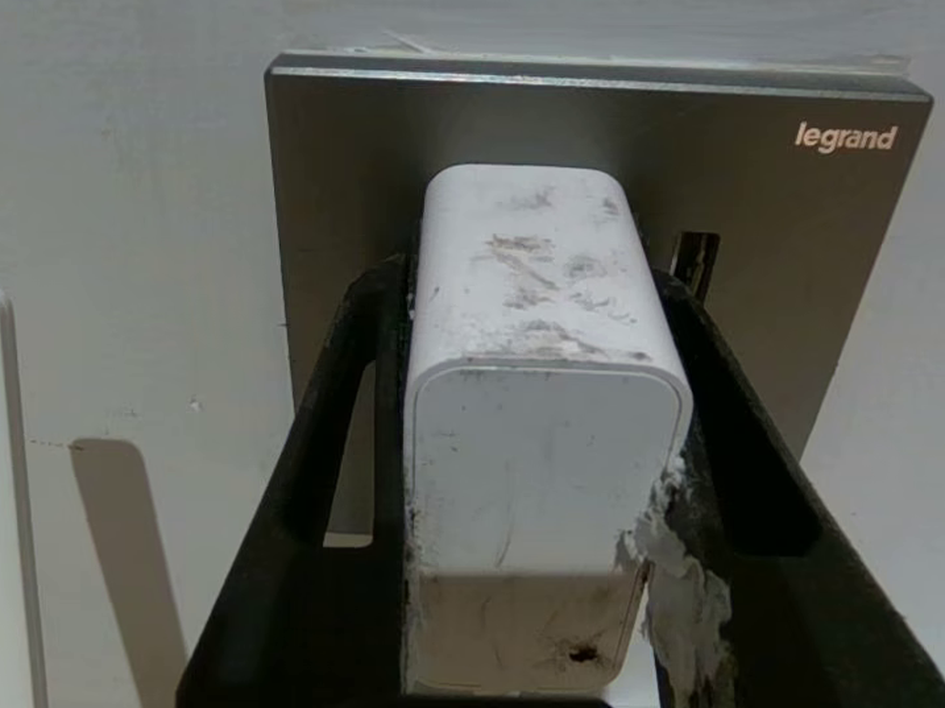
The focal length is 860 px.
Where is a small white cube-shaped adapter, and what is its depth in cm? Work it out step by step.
Pixel: (537, 397)
Endpoints: (405, 427), (687, 434)
Size in the image = sqrt((687 - 405)^2 + (434 - 427)^2) = 282 px
True size: about 3.1 cm
Depth = focal length * true size / size in the image = 860 * 3.1 / 282 = 9.5 cm
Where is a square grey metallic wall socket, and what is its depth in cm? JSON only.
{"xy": [782, 226], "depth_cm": 12.4}
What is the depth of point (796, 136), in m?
0.116
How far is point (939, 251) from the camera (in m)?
0.133
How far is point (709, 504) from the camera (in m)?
0.088
